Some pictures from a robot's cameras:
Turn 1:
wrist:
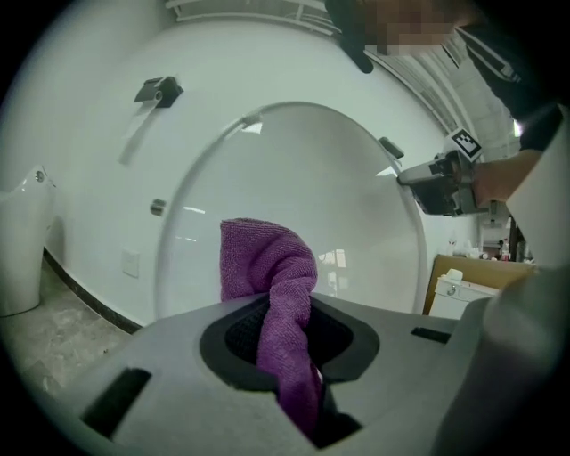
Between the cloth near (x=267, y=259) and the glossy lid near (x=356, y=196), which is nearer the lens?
cloth
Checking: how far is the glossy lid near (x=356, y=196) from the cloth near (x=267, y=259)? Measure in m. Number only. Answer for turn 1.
0.163
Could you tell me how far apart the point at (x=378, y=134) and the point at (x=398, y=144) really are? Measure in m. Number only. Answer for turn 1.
0.187
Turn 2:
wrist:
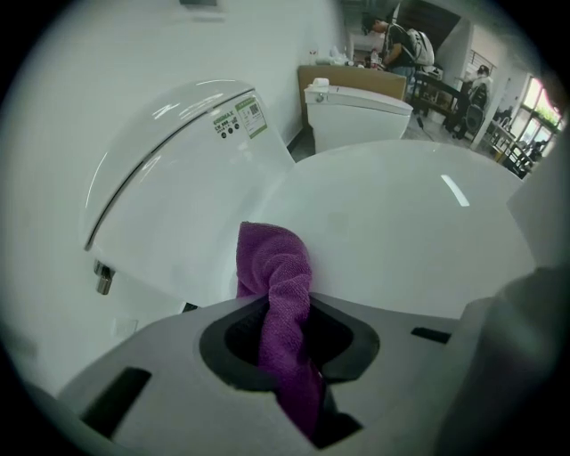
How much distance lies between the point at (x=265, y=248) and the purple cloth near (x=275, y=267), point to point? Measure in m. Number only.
0.021
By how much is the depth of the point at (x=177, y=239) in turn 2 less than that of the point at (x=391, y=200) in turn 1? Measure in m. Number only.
0.044
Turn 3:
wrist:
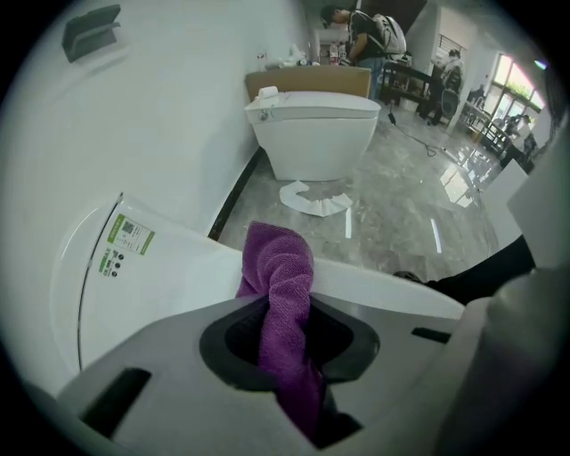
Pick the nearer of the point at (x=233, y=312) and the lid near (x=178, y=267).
point at (x=233, y=312)
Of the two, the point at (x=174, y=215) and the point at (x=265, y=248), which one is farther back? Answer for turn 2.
point at (x=174, y=215)
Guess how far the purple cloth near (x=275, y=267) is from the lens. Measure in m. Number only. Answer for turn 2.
0.106
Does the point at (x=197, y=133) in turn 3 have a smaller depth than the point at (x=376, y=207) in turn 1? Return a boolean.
false
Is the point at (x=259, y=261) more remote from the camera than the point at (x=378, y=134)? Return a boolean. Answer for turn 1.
false
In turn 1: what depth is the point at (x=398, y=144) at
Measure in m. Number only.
0.625
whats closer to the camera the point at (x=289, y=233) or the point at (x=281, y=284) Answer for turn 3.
point at (x=281, y=284)
